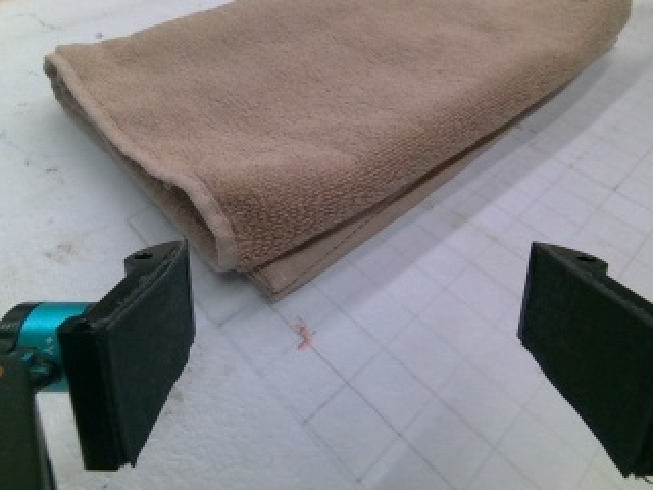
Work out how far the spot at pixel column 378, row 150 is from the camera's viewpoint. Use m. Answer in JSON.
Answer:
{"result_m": 0.189}
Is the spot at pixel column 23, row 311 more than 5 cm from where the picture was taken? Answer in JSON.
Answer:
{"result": true}
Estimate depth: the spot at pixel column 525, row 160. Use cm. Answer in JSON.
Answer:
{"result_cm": 24.3}
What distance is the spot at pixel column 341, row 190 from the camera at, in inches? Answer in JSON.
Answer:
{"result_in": 6.8}
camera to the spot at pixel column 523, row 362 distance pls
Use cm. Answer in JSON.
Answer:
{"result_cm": 16.4}
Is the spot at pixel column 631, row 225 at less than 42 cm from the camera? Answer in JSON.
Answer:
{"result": true}
